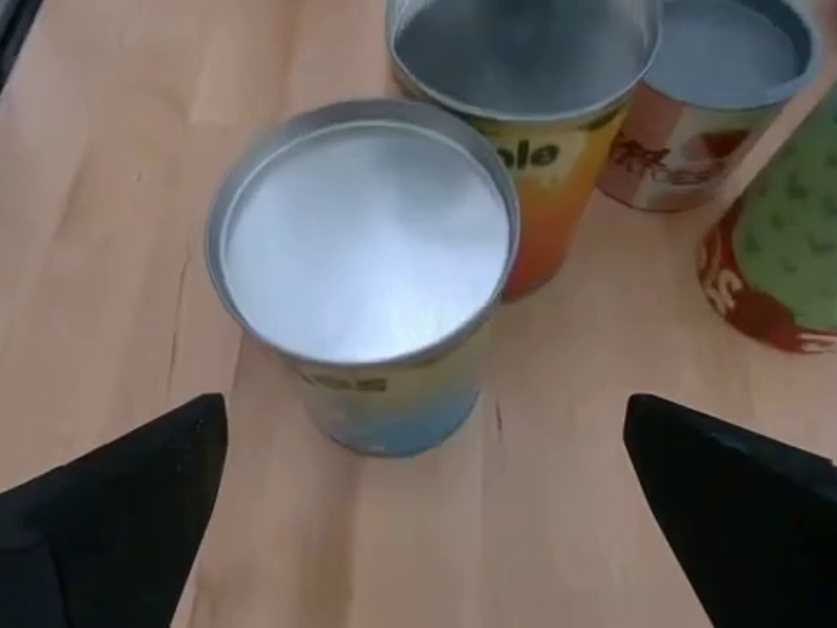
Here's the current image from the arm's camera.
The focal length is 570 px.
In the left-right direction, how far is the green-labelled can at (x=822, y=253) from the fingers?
right: 114 mm
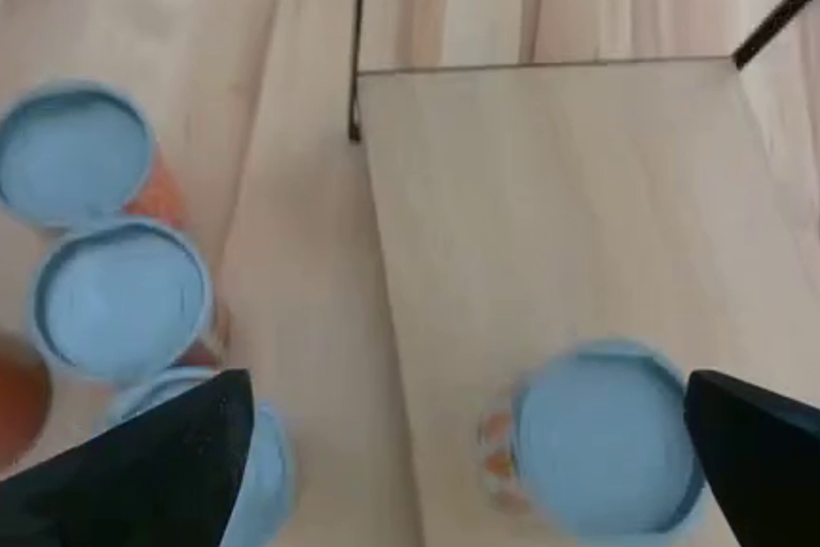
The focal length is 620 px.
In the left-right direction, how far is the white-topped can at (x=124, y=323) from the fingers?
left: 122 mm
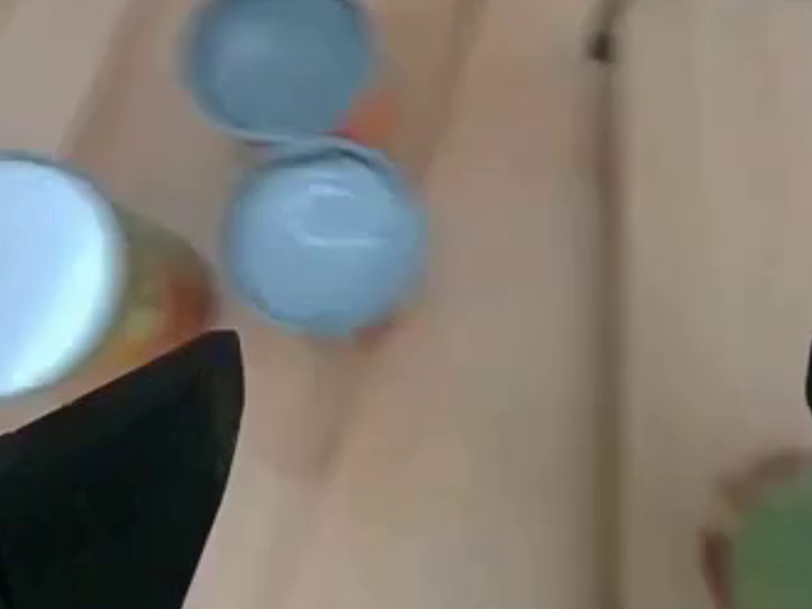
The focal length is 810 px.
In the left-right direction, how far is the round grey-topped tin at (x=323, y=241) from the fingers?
left: 56 mm
